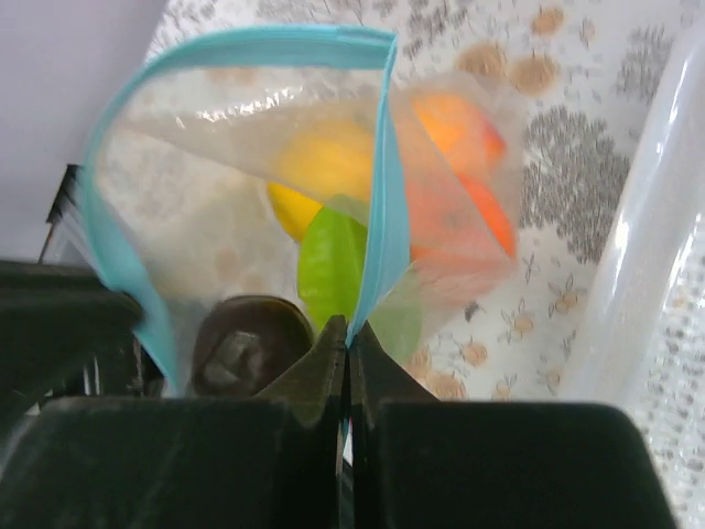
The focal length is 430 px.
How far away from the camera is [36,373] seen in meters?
0.115

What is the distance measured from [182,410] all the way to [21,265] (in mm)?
119

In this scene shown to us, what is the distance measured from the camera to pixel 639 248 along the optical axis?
200mm

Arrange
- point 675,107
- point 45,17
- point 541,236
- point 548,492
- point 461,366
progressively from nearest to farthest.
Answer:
1. point 548,492
2. point 675,107
3. point 541,236
4. point 461,366
5. point 45,17

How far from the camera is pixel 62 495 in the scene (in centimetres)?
3.0

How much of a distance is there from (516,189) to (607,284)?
0.447ft

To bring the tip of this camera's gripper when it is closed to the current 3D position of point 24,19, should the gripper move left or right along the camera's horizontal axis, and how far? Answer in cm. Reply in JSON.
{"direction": "left", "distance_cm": 34.2}

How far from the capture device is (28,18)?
0.450m

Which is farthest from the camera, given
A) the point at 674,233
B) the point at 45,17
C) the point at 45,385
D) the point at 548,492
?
the point at 45,17

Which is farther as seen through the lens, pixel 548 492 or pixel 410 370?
pixel 410 370

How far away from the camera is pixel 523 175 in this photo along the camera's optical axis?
1.046 feet

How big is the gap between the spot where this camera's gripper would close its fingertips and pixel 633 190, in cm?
15.1

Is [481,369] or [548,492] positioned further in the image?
[481,369]

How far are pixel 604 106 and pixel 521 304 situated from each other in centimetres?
14.8

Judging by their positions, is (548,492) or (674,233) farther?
(674,233)

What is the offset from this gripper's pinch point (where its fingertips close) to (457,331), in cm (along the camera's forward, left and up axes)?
(19.3, -8.4, -3.0)

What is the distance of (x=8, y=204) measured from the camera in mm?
553

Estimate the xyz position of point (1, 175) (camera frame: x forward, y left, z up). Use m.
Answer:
(0.525, 0.431, 0.115)

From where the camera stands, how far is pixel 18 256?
0.608 m

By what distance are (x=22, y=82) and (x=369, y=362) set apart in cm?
58.3

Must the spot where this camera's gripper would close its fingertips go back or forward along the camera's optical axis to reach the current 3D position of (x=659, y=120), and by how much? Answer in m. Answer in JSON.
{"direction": "forward", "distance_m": 0.044}

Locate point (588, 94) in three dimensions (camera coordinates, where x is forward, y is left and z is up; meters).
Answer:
(0.298, -0.164, 0.122)

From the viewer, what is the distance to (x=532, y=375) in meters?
0.317

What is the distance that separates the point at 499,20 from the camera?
32.6cm

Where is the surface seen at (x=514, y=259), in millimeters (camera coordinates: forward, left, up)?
(322, -121, 7)
